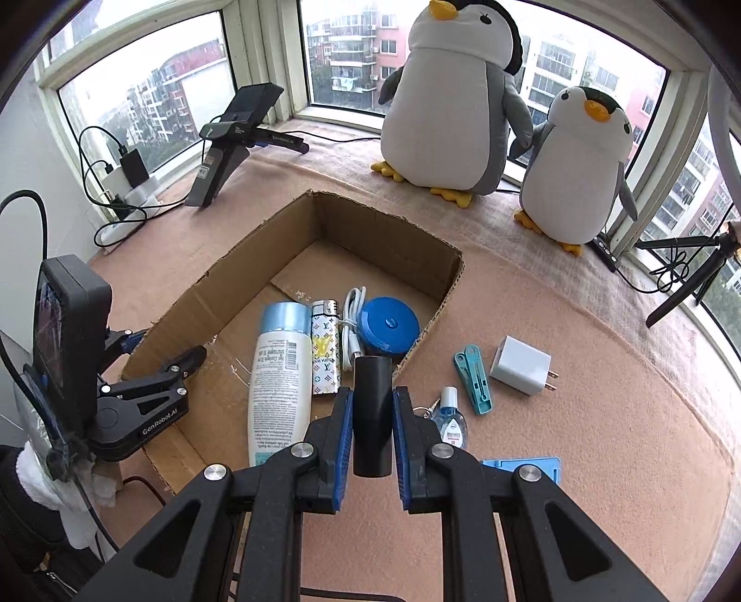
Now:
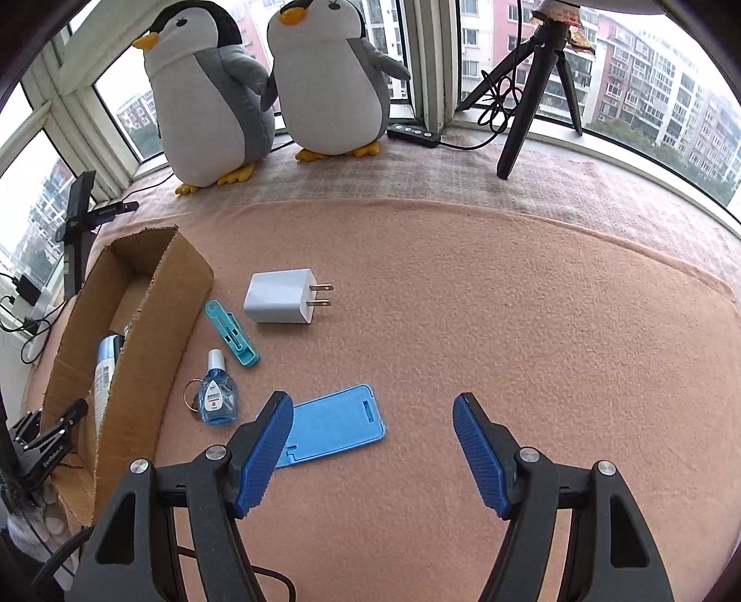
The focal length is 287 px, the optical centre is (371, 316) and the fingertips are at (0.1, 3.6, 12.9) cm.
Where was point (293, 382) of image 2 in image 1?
[511, 440]
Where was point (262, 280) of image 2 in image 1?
[514, 346]
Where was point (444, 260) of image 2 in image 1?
[611, 382]
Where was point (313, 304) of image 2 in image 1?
[547, 386]
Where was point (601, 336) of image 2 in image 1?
[661, 467]
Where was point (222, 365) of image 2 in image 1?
[456, 404]
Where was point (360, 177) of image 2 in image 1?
[568, 274]
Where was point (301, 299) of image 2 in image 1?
[545, 380]
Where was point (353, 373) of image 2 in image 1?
[550, 446]
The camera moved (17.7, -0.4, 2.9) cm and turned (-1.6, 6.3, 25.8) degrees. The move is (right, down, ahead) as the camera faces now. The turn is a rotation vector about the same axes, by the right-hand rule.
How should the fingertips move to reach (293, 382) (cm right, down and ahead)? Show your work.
Match in image 1: (511, 440)
Lens distortion: too large to triangulate
Depth ~ 18.6 cm
Right of the camera ~ -5.3 cm
Down from the camera ~ 4.4 cm
Offset = (right, down, depth) - fingertips = (-5.3, 4.4, 18.6) - (0.1, 3.6, 12.9) = (-5.4, 0.8, 5.7) cm
Would the fingertips close on that exact spot? no
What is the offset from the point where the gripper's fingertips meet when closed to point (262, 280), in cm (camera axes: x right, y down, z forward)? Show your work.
Match in image 1: (514, 346)
Lens distortion: too large to triangulate
Depth ~ 20.4 cm
Right of the camera ~ -8.2 cm
Down from the camera ~ -2.7 cm
Offset = (right, down, depth) - fingertips = (-8.2, -2.7, 20.4) - (0.1, 3.6, 12.9) = (-8.3, -6.3, 7.5) cm
Would the fingertips close on that exact spot? no
